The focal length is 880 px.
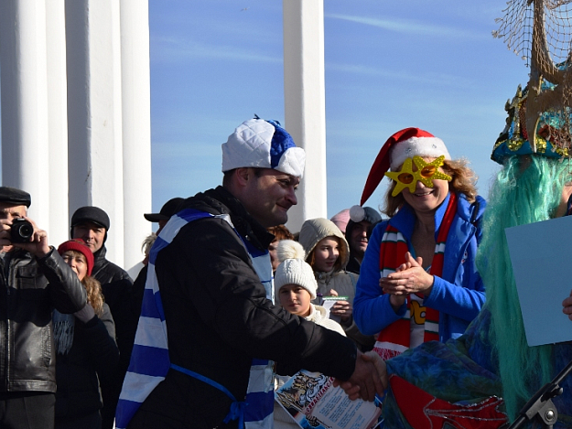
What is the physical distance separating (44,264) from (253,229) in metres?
2.02

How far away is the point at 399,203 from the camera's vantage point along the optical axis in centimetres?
418

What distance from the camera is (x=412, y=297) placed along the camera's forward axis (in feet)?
13.1

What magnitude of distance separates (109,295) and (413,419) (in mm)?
3066

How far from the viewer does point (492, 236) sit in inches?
117

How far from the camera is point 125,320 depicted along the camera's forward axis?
5.70m

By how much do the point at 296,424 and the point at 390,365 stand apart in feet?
4.65

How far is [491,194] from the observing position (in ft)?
9.95

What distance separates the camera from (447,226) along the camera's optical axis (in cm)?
396

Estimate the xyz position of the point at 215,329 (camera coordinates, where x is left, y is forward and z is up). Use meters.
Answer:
(0.23, 2.90, -0.38)

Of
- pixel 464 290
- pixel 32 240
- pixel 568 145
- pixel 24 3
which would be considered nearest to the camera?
pixel 568 145

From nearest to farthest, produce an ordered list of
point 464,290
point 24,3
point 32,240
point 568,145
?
point 568,145 < point 464,290 < point 32,240 < point 24,3

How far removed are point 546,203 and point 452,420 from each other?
0.85 metres

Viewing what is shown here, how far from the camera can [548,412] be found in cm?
235

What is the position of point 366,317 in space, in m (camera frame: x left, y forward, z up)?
(-0.37, 4.04, -0.48)

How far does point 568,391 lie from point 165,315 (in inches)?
52.8

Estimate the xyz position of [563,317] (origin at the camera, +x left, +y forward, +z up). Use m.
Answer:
(-0.81, 2.54, -0.30)

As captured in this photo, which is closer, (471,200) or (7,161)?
(471,200)

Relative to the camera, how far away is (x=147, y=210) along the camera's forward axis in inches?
369

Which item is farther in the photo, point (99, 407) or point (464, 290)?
point (99, 407)

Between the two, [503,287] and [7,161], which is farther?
[7,161]

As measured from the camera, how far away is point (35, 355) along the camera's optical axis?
16.0 ft

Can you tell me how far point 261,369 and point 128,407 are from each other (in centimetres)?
47
